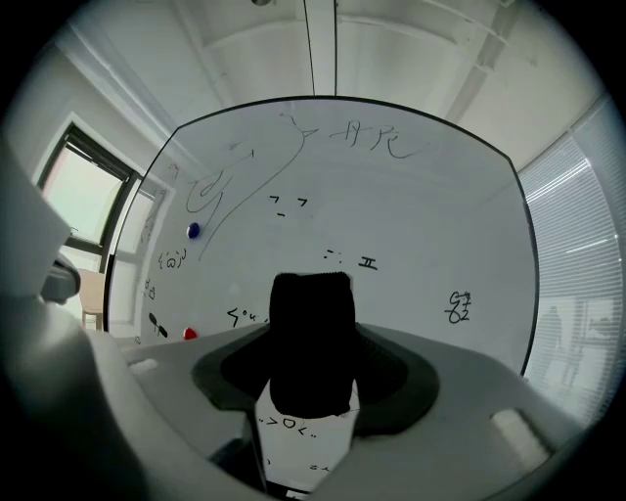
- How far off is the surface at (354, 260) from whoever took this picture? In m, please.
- 0.181 metres
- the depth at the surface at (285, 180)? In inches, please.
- 8.8 inches
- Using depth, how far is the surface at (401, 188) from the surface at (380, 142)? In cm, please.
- 10.7 centimetres
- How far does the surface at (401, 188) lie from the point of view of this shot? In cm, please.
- 19.6 centimetres
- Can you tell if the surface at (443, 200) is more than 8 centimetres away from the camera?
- yes
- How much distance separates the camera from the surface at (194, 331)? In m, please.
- 0.183 metres
